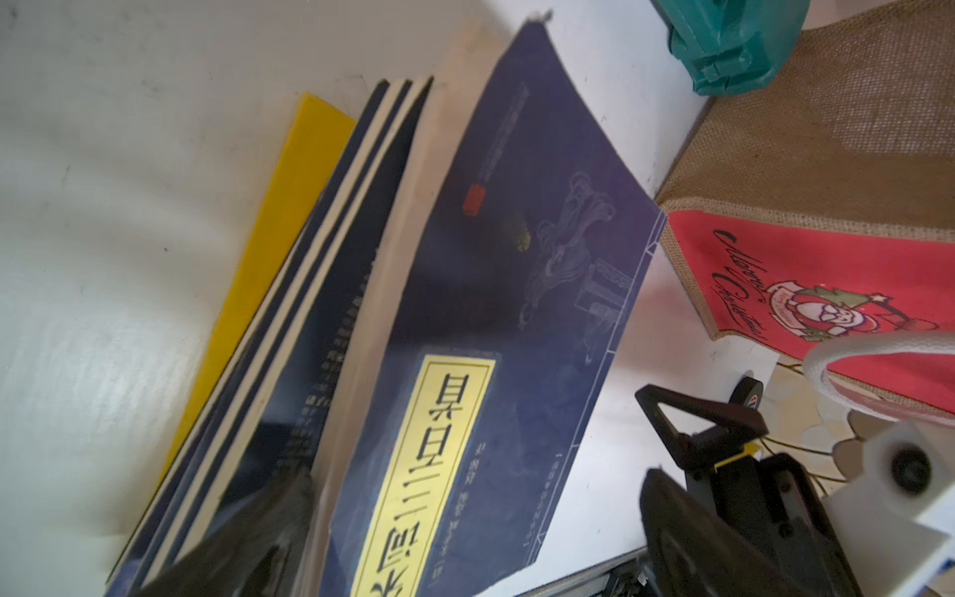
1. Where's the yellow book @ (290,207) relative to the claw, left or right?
left
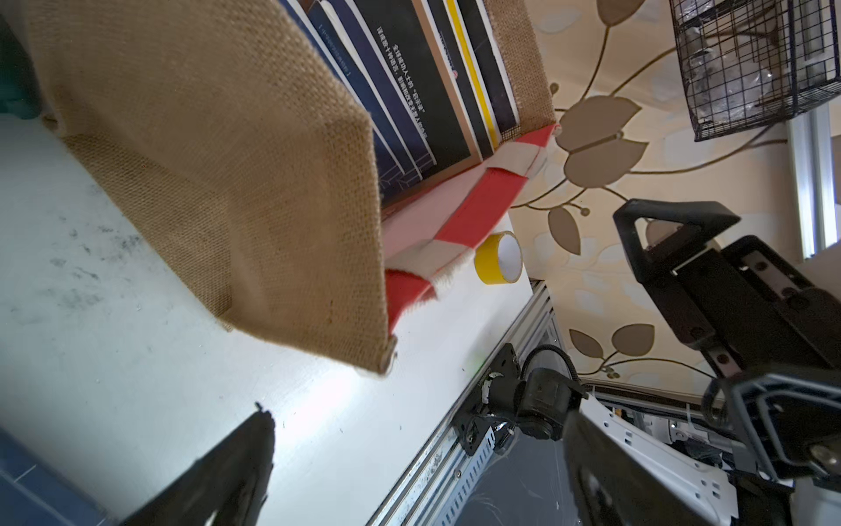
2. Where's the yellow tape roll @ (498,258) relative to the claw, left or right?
right
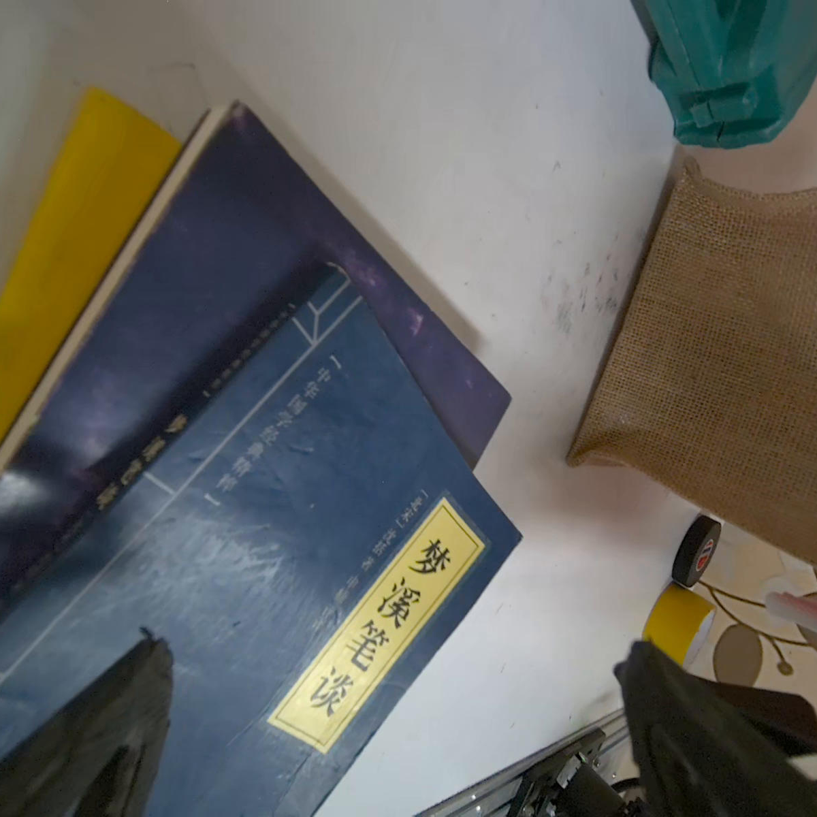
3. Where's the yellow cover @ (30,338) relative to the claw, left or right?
left
